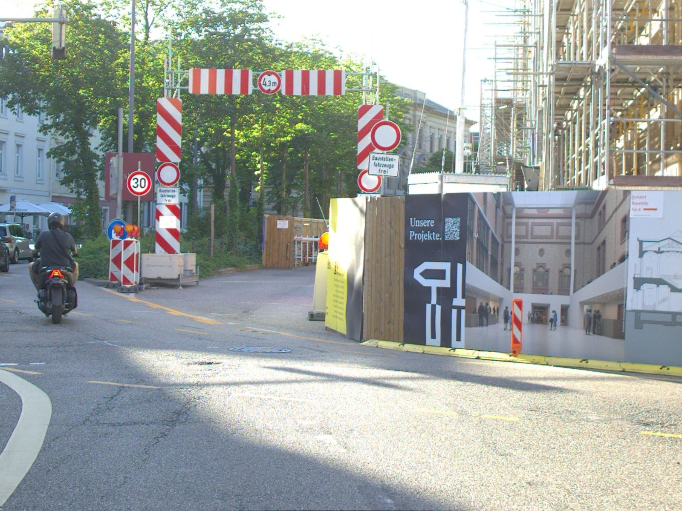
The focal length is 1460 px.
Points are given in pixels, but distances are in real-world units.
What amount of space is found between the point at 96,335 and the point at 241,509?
39.7ft

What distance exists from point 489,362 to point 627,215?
90.3 inches

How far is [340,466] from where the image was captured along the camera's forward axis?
954 cm

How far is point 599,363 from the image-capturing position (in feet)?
54.4

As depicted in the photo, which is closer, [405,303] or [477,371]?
[477,371]

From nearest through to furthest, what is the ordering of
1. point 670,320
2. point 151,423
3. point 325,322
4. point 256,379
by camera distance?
point 151,423, point 256,379, point 670,320, point 325,322

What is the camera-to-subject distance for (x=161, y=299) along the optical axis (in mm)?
28418

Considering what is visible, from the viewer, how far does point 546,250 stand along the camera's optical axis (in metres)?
17.6

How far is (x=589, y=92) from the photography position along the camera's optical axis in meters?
28.5

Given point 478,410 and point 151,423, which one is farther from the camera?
point 478,410

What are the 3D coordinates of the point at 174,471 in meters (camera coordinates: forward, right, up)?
(9.30, -1.06, -1.37)

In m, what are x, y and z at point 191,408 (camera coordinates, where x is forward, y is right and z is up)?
(12.57, -1.29, -1.31)

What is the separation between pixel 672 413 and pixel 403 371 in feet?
11.6

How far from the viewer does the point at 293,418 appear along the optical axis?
11.9m

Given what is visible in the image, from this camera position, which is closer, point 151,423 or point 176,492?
point 176,492

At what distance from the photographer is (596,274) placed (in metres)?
17.0

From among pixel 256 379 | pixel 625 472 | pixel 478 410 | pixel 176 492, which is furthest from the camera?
pixel 256 379

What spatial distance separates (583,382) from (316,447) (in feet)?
17.0

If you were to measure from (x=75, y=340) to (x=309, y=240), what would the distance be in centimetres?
3705

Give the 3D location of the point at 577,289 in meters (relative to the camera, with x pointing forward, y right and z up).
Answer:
(17.21, 2.78, -0.40)

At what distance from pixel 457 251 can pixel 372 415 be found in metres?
6.85

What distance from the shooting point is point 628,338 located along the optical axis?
1672cm

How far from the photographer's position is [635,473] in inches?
378
